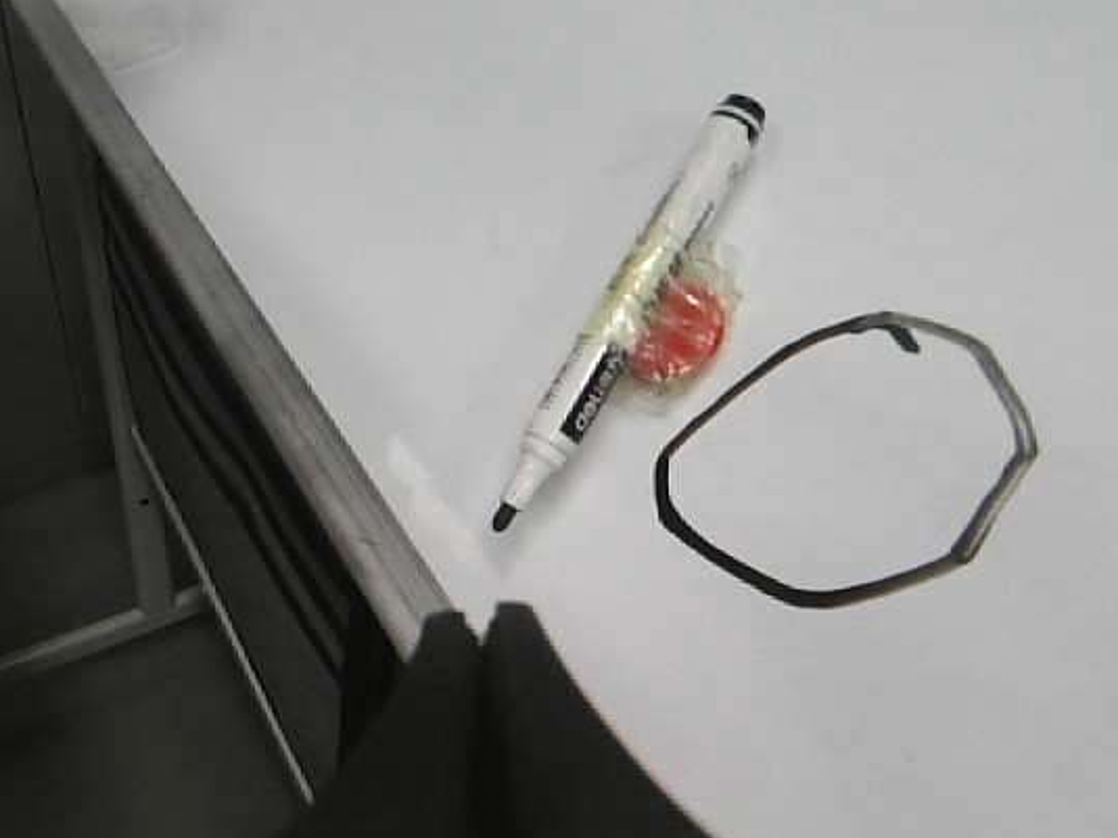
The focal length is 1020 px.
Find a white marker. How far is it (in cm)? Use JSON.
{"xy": [573, 402], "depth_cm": 27.3}
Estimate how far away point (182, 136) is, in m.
0.425
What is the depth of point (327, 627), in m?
0.505
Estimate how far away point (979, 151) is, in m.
0.270
